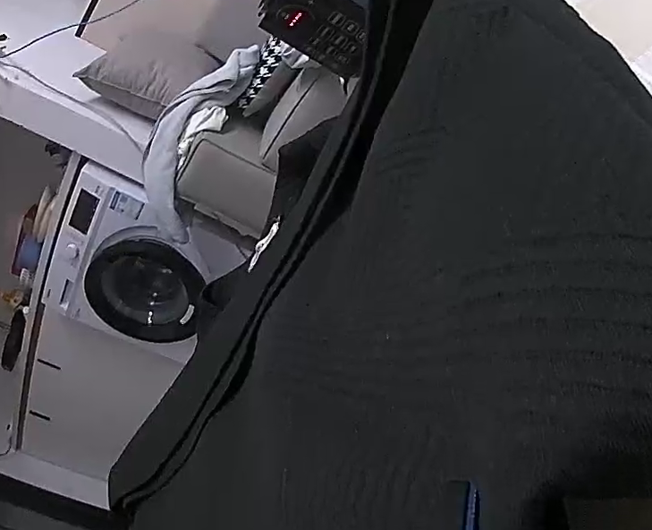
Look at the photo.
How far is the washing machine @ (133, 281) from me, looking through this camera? Looks like 2331 millimetres.
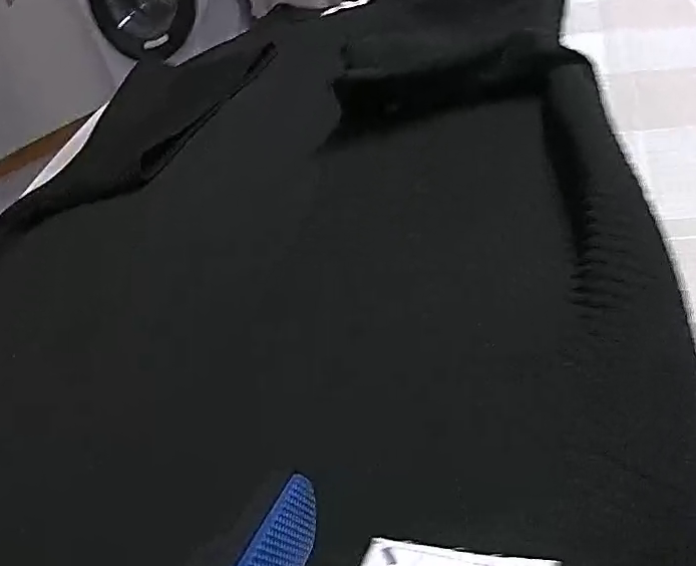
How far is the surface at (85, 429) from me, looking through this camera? Looks like 284 millimetres.
